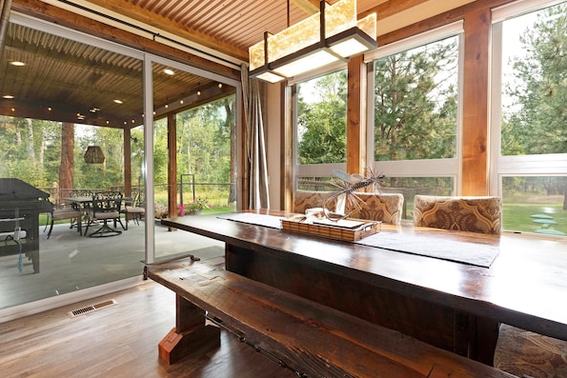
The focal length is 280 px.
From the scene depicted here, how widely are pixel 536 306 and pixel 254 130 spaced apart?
3.52 m

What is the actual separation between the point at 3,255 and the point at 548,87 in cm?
458

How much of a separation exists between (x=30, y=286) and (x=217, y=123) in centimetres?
262

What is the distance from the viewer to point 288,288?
2.04 meters

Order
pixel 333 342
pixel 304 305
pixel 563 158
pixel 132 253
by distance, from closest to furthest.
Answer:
pixel 333 342, pixel 304 305, pixel 563 158, pixel 132 253

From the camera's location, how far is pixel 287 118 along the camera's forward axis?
13.3 feet

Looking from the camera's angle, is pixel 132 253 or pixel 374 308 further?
pixel 132 253

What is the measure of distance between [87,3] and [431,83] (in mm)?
3320

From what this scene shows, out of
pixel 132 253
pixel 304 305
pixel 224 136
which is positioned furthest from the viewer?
pixel 224 136

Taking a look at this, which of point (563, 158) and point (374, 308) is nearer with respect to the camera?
point (374, 308)

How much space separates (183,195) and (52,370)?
2.19 m

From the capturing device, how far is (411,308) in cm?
149

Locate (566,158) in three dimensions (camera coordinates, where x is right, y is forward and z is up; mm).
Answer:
(2119, 2182, 230)

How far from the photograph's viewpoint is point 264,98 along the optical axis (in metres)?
4.12

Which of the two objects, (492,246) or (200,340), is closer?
(492,246)

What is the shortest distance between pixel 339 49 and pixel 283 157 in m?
2.35

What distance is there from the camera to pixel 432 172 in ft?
9.33

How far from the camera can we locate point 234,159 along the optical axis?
13.3 ft

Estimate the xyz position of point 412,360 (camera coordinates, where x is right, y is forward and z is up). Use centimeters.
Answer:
(44, 99, -59)

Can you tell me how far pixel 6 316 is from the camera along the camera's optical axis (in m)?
2.19

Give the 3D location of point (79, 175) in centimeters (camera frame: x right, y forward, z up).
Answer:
(-194, 262, 13)

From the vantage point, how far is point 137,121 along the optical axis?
301 cm

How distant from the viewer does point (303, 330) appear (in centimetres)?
118
